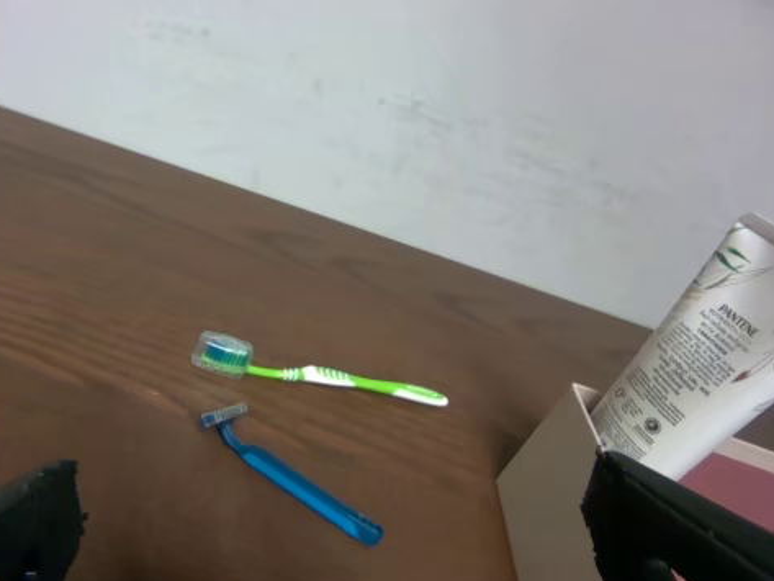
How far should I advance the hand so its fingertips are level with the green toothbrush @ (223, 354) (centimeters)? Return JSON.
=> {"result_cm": 21.8}
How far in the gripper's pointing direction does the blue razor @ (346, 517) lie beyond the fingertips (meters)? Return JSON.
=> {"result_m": 0.129}
